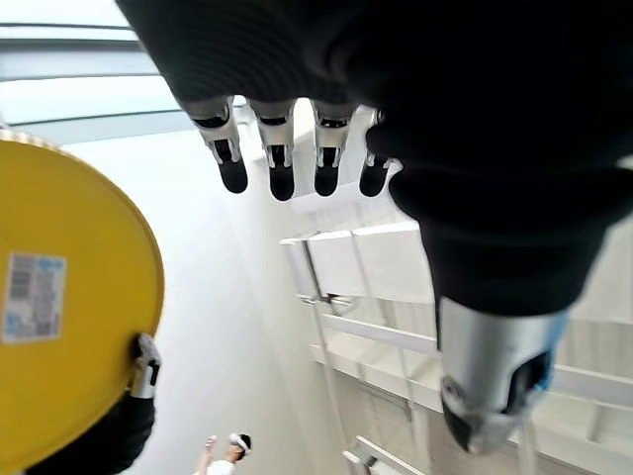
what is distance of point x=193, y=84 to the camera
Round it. 3 inches.
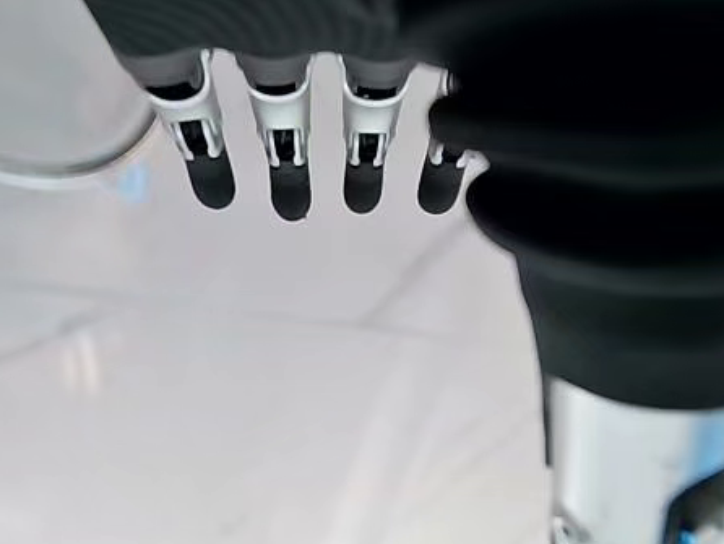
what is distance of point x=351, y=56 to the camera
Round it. 3 inches.
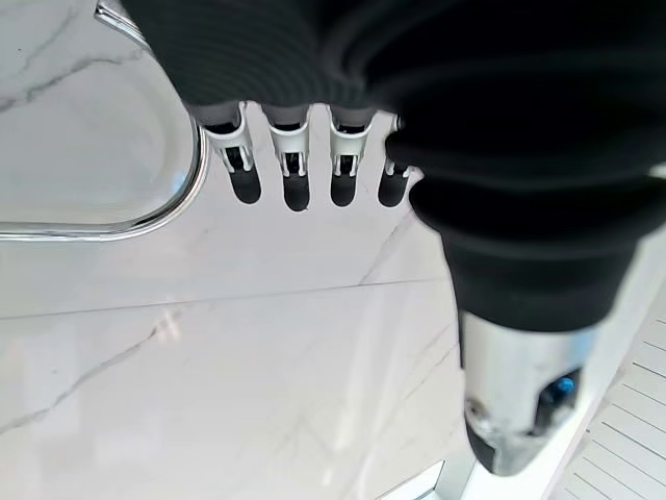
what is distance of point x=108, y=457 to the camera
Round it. 20 inches.
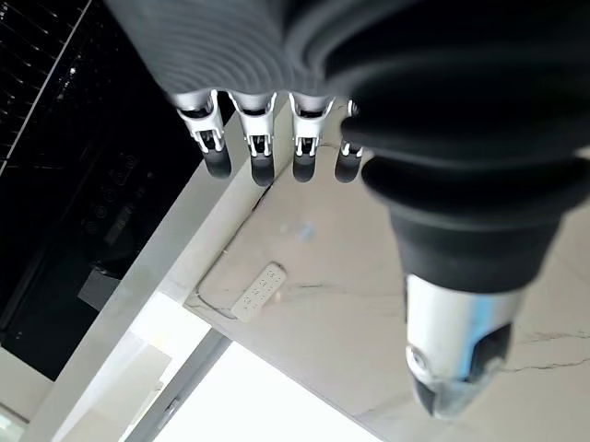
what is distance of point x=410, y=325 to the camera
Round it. 3 inches.
